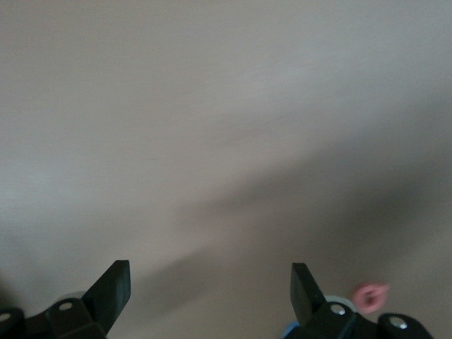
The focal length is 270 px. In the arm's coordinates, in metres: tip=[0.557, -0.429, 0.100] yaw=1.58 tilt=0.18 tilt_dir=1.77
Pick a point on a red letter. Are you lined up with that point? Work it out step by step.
Red letter: pixel (370, 295)
Spot straight below the gripper: (199, 230)
Error right in the picture ≈ 0.189 m
Error up in the picture ≈ -0.088 m
Picture right, in the arm's axes = (cos(yaw), sin(yaw)) = (cos(1.58), sin(1.58)) = (-0.009, 1.000)
Picture up, in the arm's axes = (-sin(yaw), cos(yaw)) = (-1.000, -0.009)
Move = error right × picture right + error up × picture up = 0.189 × (-0.009, 1.000) + (-0.088) × (-1.000, -0.009) = (0.086, 0.190) m
Target = tip + move = (0.557, -0.429) + (0.086, 0.190) = (0.643, -0.239) m
Distance to move = √(0.086² + 0.190²) = 0.209 m
Lined up (within 0.02 m)? 0.209 ≥ 0.02, so no
